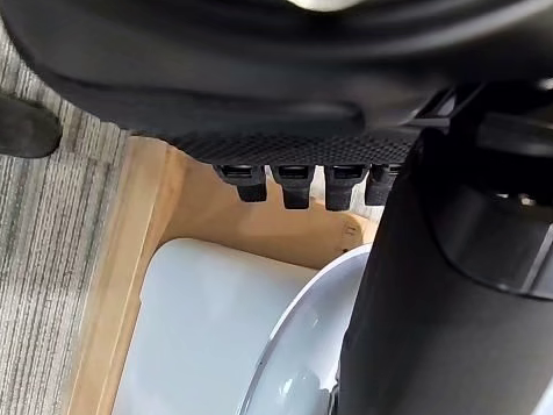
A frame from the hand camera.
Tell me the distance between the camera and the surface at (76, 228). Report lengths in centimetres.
51.0 centimetres.
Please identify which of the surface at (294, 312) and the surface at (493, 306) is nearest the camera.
The surface at (493, 306).
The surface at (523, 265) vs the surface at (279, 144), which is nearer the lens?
The surface at (523, 265).
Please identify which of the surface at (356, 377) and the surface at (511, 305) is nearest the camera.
The surface at (511, 305).
